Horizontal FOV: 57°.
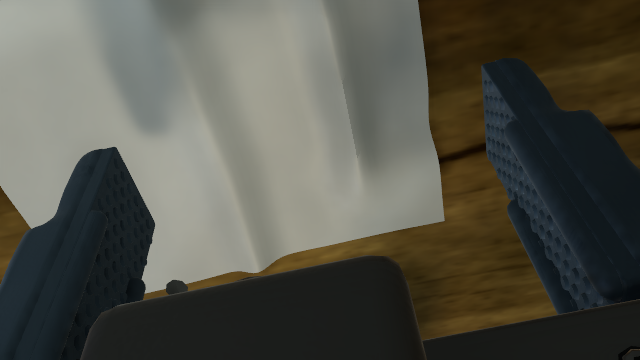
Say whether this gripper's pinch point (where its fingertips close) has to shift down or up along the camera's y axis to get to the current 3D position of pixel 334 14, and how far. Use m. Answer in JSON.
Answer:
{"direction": "up", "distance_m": 0.037}

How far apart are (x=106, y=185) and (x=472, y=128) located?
0.114 m

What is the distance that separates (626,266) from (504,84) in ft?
0.194

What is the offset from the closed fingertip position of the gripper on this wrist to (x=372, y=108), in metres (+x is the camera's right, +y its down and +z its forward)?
(0.020, -0.014, 0.024)

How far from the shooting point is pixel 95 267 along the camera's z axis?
5.02 inches

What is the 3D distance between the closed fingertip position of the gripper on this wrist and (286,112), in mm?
28

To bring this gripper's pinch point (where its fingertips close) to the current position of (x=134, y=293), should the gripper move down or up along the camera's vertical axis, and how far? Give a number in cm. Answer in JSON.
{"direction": "down", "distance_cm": 3.5}

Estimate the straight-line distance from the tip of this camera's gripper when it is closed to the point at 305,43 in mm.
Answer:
32

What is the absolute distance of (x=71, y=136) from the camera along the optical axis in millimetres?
182

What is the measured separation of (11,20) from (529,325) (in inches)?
6.02

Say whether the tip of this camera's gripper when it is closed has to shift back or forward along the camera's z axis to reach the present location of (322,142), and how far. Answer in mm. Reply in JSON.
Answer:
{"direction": "forward", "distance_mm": 31}

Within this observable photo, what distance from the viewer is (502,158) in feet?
0.468

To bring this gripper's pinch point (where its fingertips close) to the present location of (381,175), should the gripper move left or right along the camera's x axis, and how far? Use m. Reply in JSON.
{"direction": "right", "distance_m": 0.024}

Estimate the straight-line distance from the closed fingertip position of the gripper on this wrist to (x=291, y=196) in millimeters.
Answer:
47

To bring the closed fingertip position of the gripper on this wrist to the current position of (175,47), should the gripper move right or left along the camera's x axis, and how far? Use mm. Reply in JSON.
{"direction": "left", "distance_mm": 37}

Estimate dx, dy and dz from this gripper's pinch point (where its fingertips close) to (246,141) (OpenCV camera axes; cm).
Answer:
(-2.0, -0.4, 2.9)

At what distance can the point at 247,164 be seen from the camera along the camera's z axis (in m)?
0.192

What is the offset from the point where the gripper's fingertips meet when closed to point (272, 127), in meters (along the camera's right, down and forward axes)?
(-0.011, -0.008, 0.027)

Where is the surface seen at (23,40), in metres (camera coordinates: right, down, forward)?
(-0.082, -0.039, 0.163)

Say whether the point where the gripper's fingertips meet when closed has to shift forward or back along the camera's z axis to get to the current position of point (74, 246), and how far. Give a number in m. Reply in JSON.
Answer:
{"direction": "back", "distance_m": 0.036}
